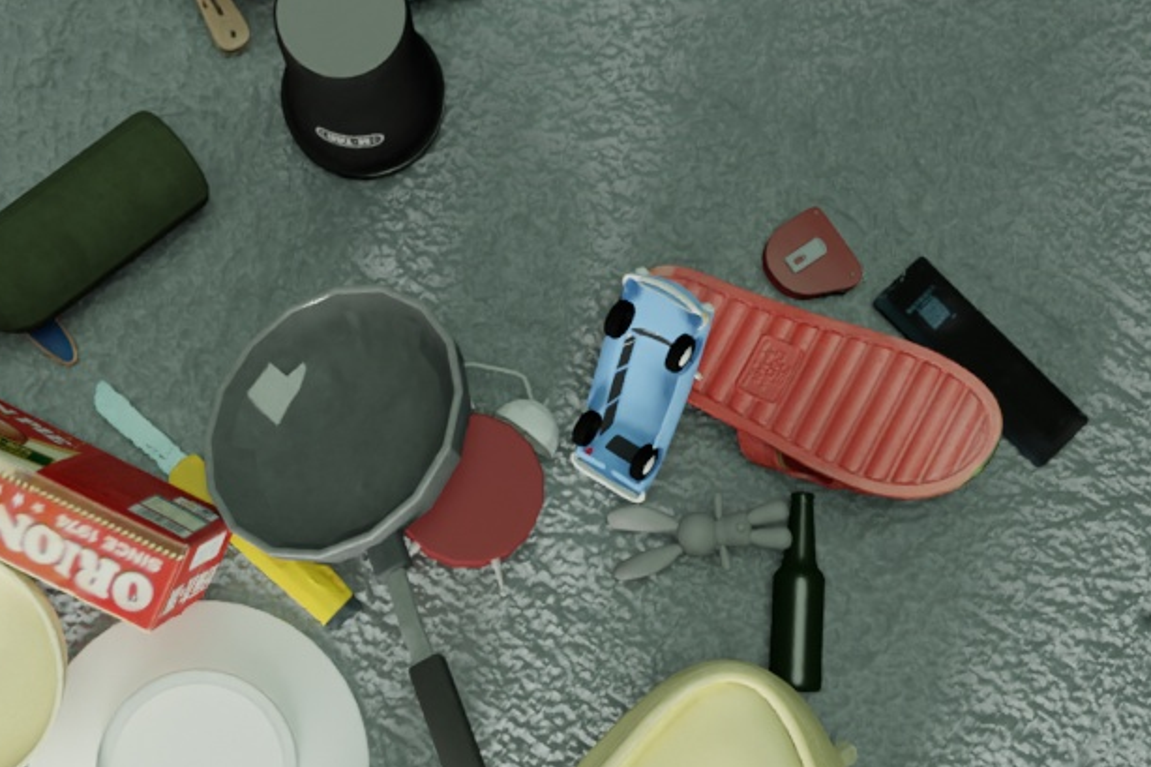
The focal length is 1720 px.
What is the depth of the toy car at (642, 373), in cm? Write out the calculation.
Endpoints: (670, 280), (608, 488)
True size: about 13.0 cm
Apparent size = sqrt((670 - 608)^2 + (488 - 280)^2) = 217 px
Distance = focal length * true size / apparent size = 1720 * 13.0 / 217 = 103.0 cm
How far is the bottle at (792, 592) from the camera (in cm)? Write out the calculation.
Endpoints: (801, 491), (795, 690)
True size: about 12.3 cm
Apparent size = sqrt((801 - 795)^2 + (690 - 491)^2) = 199 px
Distance = focal length * true size / apparent size = 1720 * 12.3 / 199 = 106.3 cm
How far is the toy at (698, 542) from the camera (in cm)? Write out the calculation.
Endpoints: (609, 528), (787, 500)
True size: about 11.1 cm
Apparent size = sqrt((787 - 609)^2 + (528 - 500)^2) = 180 px
Distance = focal length * true size / apparent size = 1720 * 11.1 / 180 = 106.1 cm
